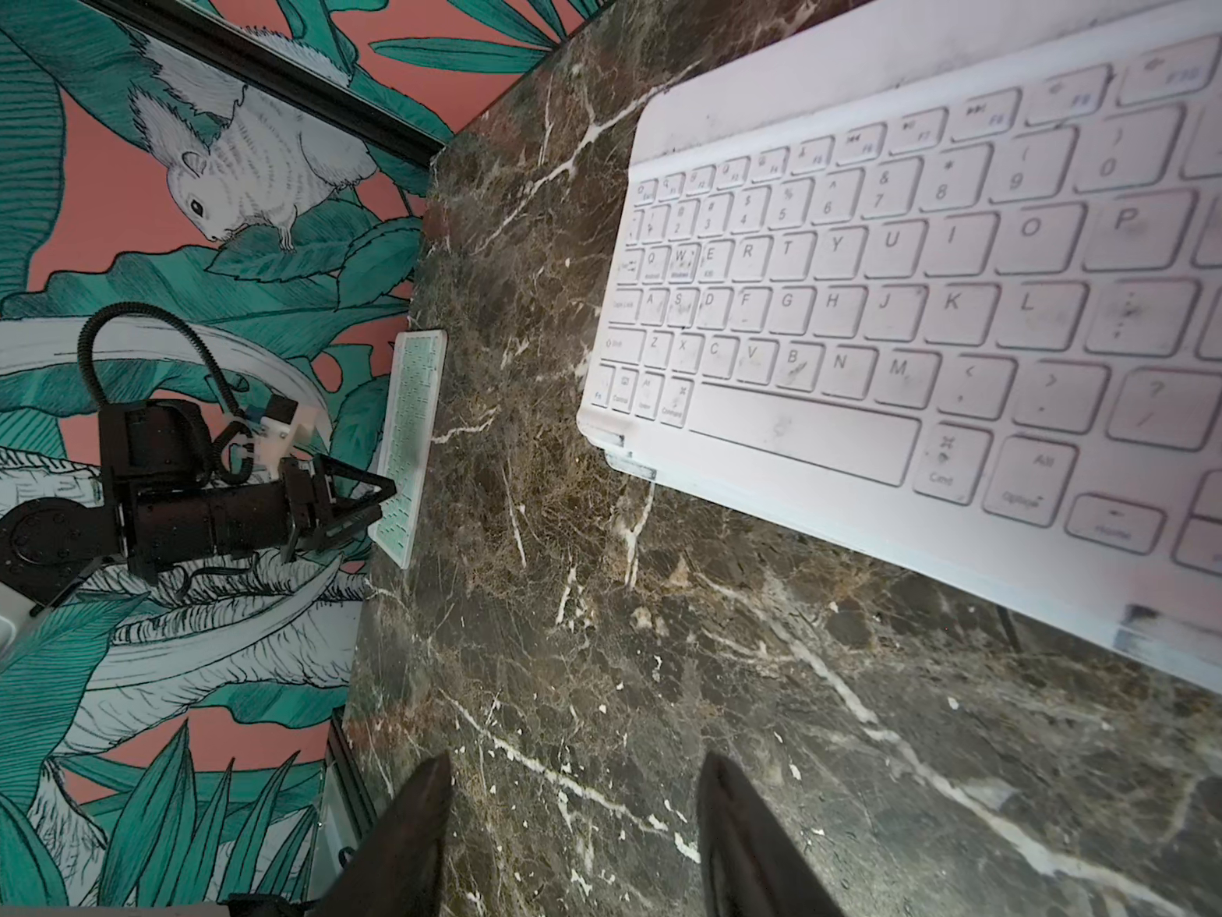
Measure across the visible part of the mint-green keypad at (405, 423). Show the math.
Actual size ≈ 24.2 cm
Edges: (385, 551), (421, 331)
Apparent size = sqrt((421 - 385)^2 + (551 - 331)^2) = 223 px
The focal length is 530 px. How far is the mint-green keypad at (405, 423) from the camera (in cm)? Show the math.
Depth = focal length * actual size / apparent size = 530 * 24.2 / 223 = 57.5 cm
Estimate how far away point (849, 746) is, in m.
0.20
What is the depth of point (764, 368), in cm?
18.5
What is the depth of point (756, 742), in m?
0.23
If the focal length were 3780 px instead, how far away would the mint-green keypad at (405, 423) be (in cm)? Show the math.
Depth = focal length * actual size / apparent size = 3780 * 24.2 / 223 = 410.2 cm
